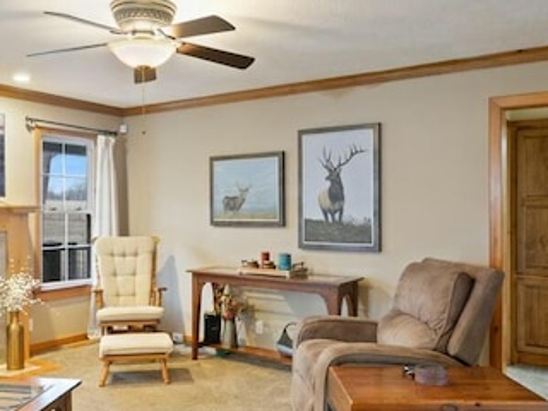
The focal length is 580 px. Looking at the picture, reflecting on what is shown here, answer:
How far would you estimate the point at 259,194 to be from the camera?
17.9ft

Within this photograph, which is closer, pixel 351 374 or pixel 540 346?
pixel 351 374

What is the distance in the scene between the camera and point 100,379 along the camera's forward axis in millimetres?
4419

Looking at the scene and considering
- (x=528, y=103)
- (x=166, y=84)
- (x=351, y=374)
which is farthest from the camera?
(x=166, y=84)

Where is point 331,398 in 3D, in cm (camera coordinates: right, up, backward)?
(29, -99, -299)

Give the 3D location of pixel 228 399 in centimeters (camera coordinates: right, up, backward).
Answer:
(-33, -139, -407)

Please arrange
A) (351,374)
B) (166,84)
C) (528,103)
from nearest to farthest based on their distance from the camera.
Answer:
(351,374) → (528,103) → (166,84)

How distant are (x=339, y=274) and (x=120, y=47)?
2.89 m

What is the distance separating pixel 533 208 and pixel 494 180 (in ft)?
4.58

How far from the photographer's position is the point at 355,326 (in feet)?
13.1

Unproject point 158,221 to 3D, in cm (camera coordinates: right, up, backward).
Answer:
(-125, -18, -610)

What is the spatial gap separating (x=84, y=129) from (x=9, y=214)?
1286mm

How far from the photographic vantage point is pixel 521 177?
555 cm

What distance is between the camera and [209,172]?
5.77 metres

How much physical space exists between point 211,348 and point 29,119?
9.10ft

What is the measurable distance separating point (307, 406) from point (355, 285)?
159 centimetres

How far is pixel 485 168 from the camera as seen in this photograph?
14.4ft

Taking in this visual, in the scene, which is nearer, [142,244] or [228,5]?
[228,5]

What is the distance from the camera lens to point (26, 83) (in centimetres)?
491

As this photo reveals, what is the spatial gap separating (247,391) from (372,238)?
1.59 meters

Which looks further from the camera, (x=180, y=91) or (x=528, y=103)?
(x=180, y=91)

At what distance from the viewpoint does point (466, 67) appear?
447cm

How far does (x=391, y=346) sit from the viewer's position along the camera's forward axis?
3.30 meters
